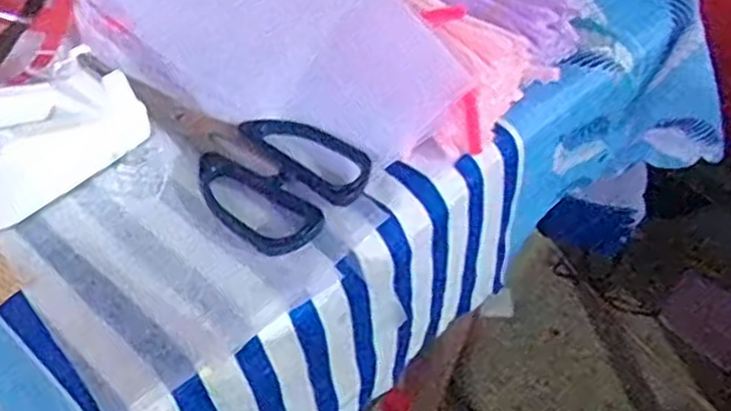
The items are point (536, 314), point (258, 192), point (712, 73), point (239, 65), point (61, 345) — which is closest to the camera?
point (61, 345)

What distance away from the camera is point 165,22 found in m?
0.439

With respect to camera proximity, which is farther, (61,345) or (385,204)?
(385,204)

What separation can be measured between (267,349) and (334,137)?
4.46 inches

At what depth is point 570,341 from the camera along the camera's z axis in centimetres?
120.1

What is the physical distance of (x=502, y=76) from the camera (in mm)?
406

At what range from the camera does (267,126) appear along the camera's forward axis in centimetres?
40.6

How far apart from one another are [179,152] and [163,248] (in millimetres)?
61

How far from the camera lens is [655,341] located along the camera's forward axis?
121.8 cm

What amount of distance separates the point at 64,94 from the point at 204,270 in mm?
121

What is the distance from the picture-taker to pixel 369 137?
40.7 centimetres

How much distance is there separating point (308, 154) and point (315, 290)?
0.244ft

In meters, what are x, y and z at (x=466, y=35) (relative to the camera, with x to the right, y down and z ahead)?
(0.052, -0.088, 0.406)

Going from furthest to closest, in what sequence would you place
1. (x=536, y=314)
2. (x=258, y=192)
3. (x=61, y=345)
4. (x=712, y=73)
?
(x=536, y=314) > (x=712, y=73) > (x=258, y=192) > (x=61, y=345)

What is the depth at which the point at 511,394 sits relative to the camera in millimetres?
1146

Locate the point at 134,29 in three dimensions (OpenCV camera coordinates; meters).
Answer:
(-0.133, -0.101, 0.437)

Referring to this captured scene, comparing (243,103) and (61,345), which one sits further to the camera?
(243,103)

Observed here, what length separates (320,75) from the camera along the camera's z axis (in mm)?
413

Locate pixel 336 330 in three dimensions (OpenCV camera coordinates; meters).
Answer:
(-0.015, 0.059, 0.381)

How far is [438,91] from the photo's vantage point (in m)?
0.400

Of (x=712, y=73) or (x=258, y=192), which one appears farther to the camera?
(x=712, y=73)

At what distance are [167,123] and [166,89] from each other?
0.086 feet

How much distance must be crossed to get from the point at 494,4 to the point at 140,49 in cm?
20.1
